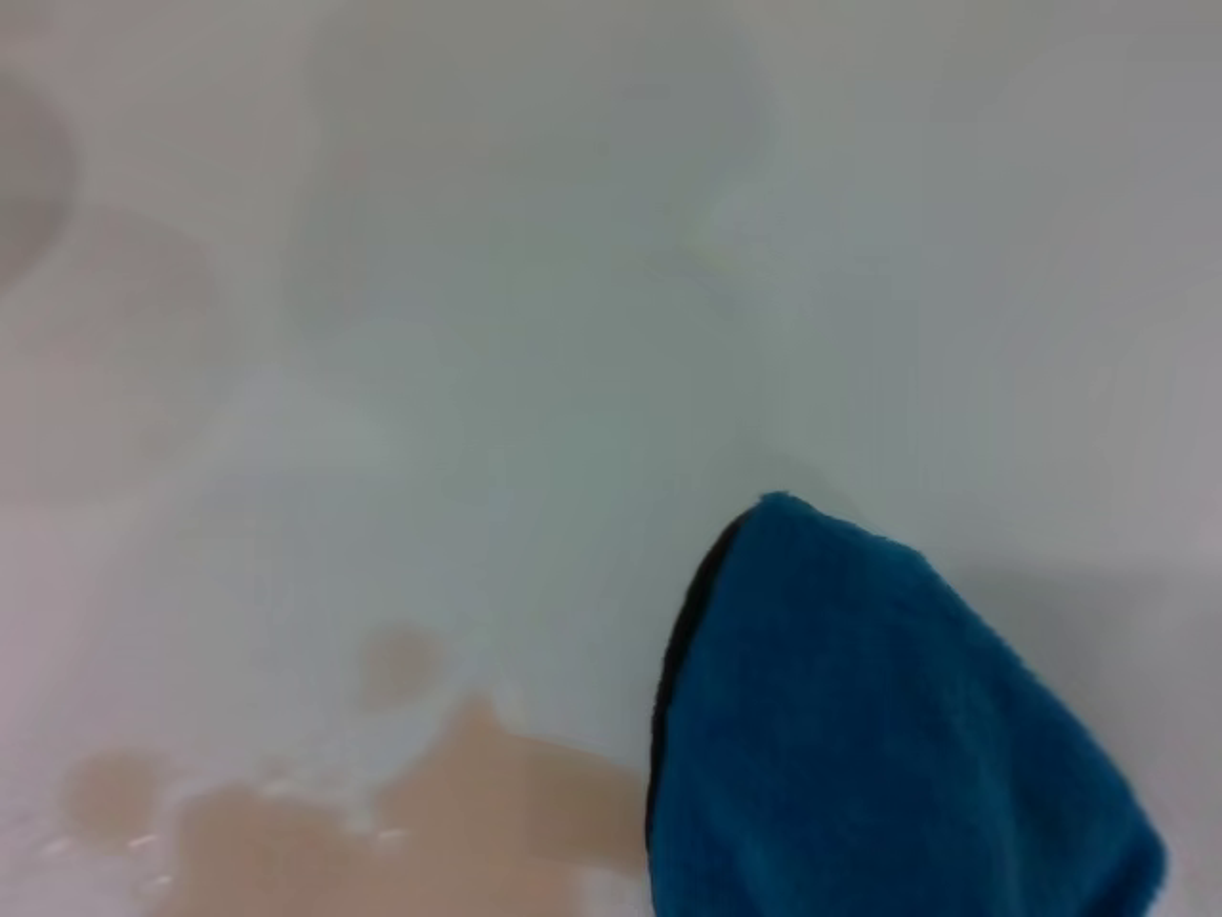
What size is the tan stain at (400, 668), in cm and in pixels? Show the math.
Physical span ≈ 1.6 cm
Opposite edges: (400, 623), (400, 705)
Span in the image = 705 − 623 = 82 px
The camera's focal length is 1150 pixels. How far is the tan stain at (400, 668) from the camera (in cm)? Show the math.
Distance = focal length × physical span / span in the image = 1150 × 1.6 / 82 = 22.4 cm
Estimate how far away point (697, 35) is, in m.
0.262
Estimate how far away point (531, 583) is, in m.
0.239
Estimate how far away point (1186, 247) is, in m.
0.270
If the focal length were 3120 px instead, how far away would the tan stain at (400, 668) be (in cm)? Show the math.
Distance = focal length × physical span / span in the image = 3120 × 1.6 / 82 = 60.9 cm
